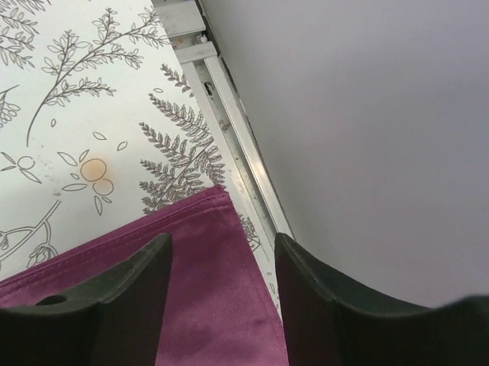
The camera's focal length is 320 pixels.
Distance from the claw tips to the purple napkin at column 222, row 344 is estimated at 3 in.
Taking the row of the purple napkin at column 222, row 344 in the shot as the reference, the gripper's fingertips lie above it.
